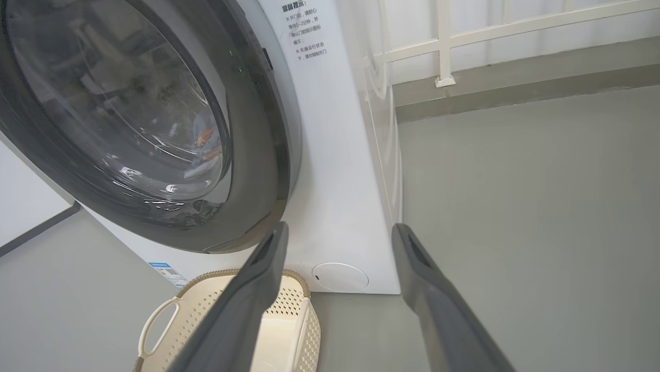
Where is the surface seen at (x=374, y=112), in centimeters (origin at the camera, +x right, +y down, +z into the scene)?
(5.6, -9.0, 31.8)

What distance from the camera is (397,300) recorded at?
0.457 meters

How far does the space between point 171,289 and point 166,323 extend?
0.268ft

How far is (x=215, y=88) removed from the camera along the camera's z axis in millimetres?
226

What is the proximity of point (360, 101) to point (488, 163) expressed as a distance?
0.558m

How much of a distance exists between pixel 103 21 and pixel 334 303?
519mm

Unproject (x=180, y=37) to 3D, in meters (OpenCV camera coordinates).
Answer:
(-0.124, -0.123, 0.211)

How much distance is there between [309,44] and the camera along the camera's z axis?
0.223 m

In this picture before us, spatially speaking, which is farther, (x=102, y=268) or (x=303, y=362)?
(x=102, y=268)

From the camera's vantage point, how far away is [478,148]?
28.11 inches

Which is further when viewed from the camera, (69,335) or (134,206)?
(69,335)

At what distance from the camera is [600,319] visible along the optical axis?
1.106 feet

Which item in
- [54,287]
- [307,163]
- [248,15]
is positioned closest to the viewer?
[248,15]

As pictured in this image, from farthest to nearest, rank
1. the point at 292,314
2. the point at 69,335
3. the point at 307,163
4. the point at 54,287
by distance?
the point at 54,287 → the point at 69,335 → the point at 292,314 → the point at 307,163

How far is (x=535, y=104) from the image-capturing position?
2.630 ft

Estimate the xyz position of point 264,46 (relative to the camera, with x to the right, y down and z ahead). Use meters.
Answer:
(-0.054, -0.116, 0.215)

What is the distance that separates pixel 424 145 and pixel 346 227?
1.806ft

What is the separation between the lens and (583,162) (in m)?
0.561

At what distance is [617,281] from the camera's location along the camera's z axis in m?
0.363

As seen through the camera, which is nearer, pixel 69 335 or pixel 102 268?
pixel 69 335

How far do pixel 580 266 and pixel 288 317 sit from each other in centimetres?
51.4

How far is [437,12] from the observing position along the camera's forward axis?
793mm

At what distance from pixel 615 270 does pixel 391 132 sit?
0.420 meters
